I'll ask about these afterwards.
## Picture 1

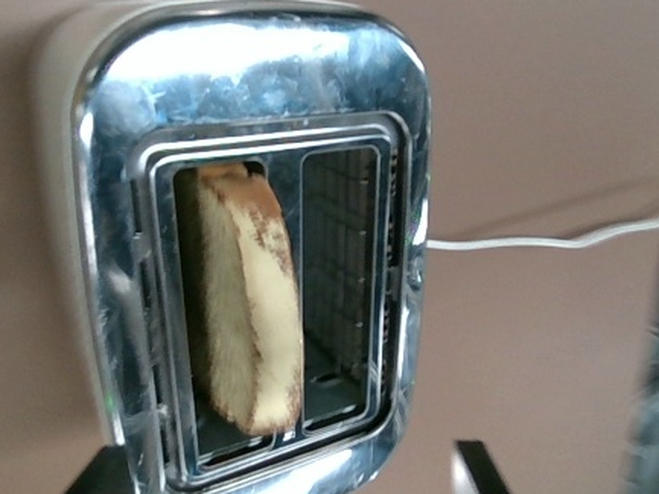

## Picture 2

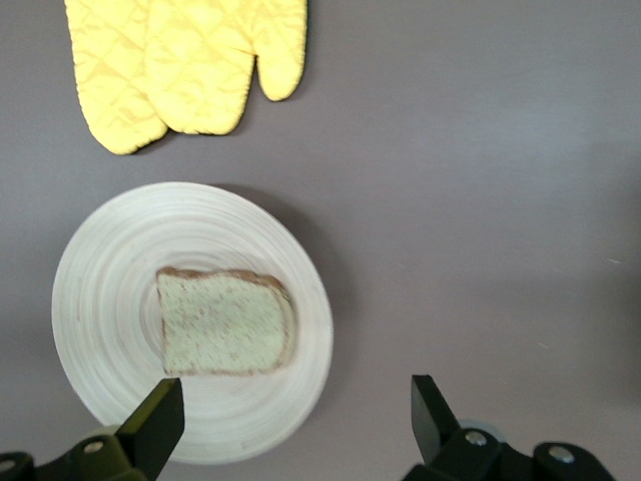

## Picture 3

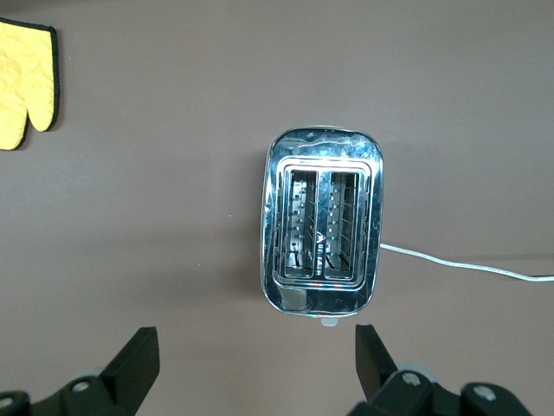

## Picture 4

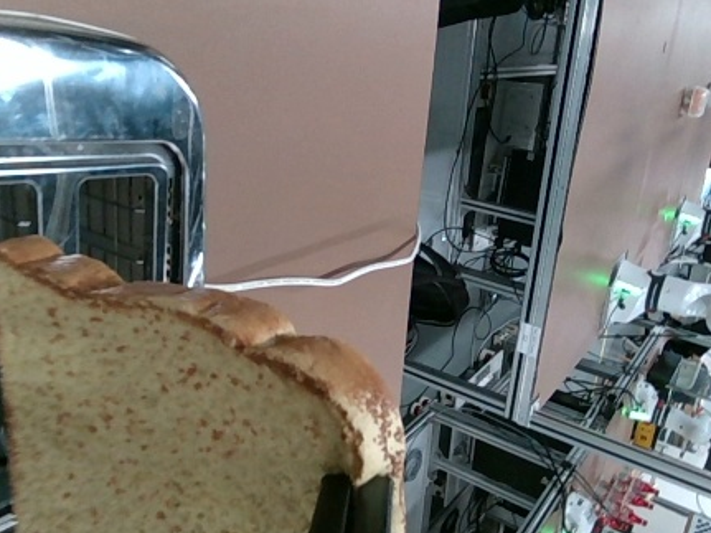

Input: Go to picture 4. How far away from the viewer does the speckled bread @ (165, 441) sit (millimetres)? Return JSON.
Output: {"value_mm": 177}
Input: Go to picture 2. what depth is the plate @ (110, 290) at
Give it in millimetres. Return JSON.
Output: {"value_mm": 416}
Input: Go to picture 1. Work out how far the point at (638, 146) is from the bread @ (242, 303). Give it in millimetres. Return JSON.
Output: {"value_mm": 565}
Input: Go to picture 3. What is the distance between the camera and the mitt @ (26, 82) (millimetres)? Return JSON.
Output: {"value_mm": 584}
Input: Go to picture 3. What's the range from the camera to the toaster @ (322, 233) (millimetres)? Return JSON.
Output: {"value_mm": 435}
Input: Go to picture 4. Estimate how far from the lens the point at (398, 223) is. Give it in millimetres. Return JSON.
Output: {"value_mm": 805}
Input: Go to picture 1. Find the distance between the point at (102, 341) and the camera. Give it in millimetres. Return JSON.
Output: {"value_mm": 217}
